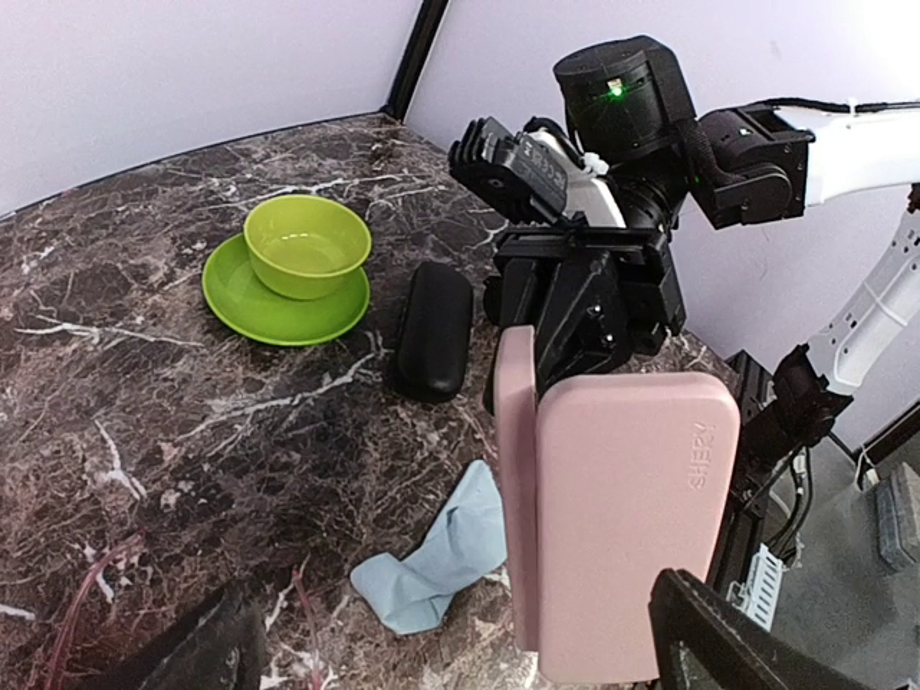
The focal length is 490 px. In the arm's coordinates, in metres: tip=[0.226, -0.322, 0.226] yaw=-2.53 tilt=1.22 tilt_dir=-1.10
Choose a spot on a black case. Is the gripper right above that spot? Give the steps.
Black case: pixel (433, 348)
Spot straight below the gripper: (326, 684)
Offset right in the image ≈ 0.049 m
Offset up in the image ≈ 0.255 m
Image right, in the arm's axes = (cos(yaw), sin(yaw)) = (cos(-2.53), sin(-2.53)) = (-0.819, -0.574)
Image up, in the arm's axes = (-sin(yaw), cos(yaw)) = (0.574, -0.819)
Move = offset right × image right + offset up × image up = 0.049 × (-0.819, -0.574) + 0.255 × (0.574, -0.819) = (0.106, -0.237) m
Target = tip + move = (0.226, -0.322) + (0.106, -0.237) = (0.332, -0.559) m
Length of the move = √(0.106² + (-0.237)²) = 0.260 m
Lined up (within 0.02 m)? 0.260 ≥ 0.02, so no
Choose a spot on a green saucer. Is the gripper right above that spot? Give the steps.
Green saucer: pixel (260, 315)
Spot straight below the gripper: (326, 684)
Offset right in the image ≈ -0.095 m
Offset up in the image ≈ 0.268 m
Image right, in the arm's axes = (cos(yaw), sin(yaw)) = (cos(-2.53), sin(-2.53)) = (-0.819, -0.574)
Image up, in the arm's axes = (-sin(yaw), cos(yaw)) = (0.574, -0.819)
Move = offset right × image right + offset up × image up = -0.095 × (-0.819, -0.574) + 0.268 × (0.574, -0.819) = (0.232, -0.165) m
Target = tip + move = (0.226, -0.322) + (0.232, -0.165) = (0.458, -0.487) m
Length of the move = √(0.232² + (-0.165)²) = 0.285 m
Lined up (within 0.02 m)? 0.285 ≥ 0.02, so no
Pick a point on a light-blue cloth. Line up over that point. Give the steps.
Light-blue cloth: pixel (410, 590)
Spot straight below the gripper: (326, 684)
Offset right in the image ≈ 0.045 m
Offset up in the image ≈ 0.065 m
Image right, in the arm's axes = (cos(yaw), sin(yaw)) = (cos(-2.53), sin(-2.53)) = (-0.819, -0.574)
Image up, in the arm's axes = (-sin(yaw), cos(yaw)) = (0.574, -0.819)
Move = offset right × image right + offset up × image up = 0.045 × (-0.819, -0.574) + 0.065 × (0.574, -0.819) = (0.000, -0.079) m
Target = tip + move = (0.226, -0.322) + (0.000, -0.079) = (0.226, -0.401) m
Length of the move = √(0.000² + (-0.079)²) = 0.079 m
Already lined up (within 0.02 m)? 0.079 ≥ 0.02, so no
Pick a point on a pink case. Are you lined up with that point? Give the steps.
Pink case: pixel (634, 446)
Spot straight below the gripper: (326, 684)
Offset right in the image ≈ 0.062 m
Offset up in the image ≈ 0.054 m
Image right, in the arm's axes = (cos(yaw), sin(yaw)) = (cos(-2.53), sin(-2.53)) = (-0.819, -0.574)
Image up, in the arm's axes = (-sin(yaw), cos(yaw)) = (0.574, -0.819)
Move = offset right × image right + offset up × image up = 0.062 × (-0.819, -0.574) + 0.054 × (0.574, -0.819) = (-0.020, -0.080) m
Target = tip + move = (0.226, -0.322) + (-0.020, -0.080) = (0.206, -0.402) m
Length of the move = √((-0.020)² + (-0.080)²) = 0.082 m
Lined up (within 0.02 m)? 0.082 ≥ 0.02, so no
